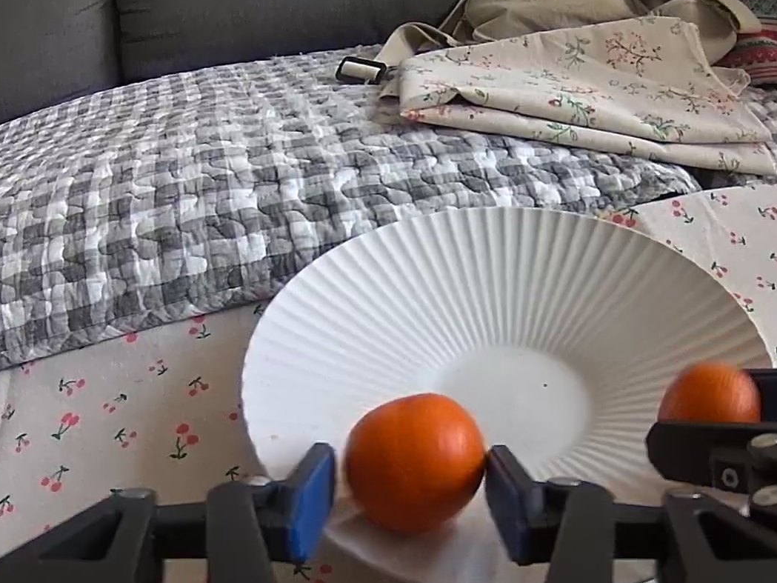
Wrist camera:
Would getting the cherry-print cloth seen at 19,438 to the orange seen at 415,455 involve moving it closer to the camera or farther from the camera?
Closer
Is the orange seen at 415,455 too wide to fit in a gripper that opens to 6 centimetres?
No
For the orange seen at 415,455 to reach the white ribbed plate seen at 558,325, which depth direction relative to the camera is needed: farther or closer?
Farther
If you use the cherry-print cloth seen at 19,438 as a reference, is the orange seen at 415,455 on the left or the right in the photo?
Right
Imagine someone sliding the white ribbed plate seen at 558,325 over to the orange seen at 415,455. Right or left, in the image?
Left
